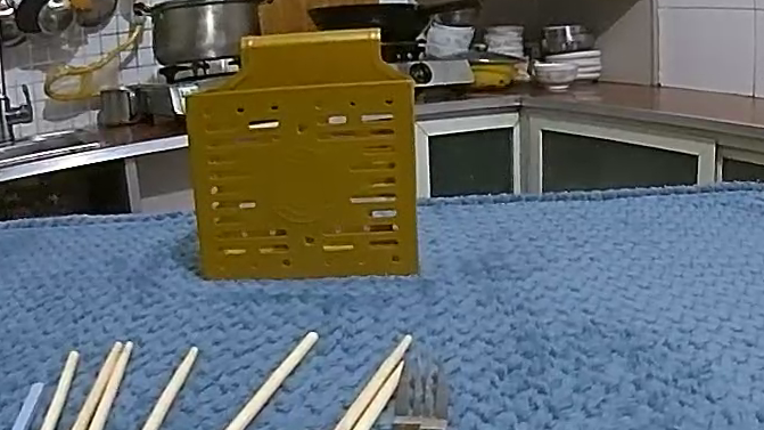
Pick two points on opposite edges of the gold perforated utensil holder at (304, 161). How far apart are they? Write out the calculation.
True size ≈ 15.0 cm
Edge pixels: (189, 159), (415, 151)
Apparent size = sqrt((415 - 189)^2 + (159 - 151)^2) = 226 px
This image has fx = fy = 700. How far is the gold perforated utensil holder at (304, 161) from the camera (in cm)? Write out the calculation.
Depth = focal length * true size / apparent size = 700 * 15.0 / 226 = 46.5 cm
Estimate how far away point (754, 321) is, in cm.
38.2
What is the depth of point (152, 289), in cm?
45.2
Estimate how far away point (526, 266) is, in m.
0.479
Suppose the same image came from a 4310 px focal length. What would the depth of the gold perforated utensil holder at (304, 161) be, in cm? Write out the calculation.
Depth = focal length * true size / apparent size = 4310 * 15.0 / 226 = 286.1 cm
